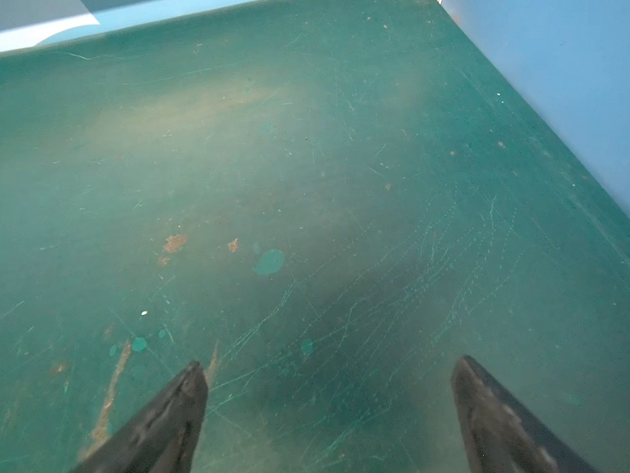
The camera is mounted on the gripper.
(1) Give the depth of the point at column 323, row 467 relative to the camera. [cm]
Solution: About 14.0 cm.
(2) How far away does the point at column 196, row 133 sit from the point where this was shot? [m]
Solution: That's 0.232 m.
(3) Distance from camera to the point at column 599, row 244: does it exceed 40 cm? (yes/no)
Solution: no
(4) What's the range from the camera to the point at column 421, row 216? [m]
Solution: Close to 0.187 m.
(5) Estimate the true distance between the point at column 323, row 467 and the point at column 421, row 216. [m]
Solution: Straight line: 0.141 m.
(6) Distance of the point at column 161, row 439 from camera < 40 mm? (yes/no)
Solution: no
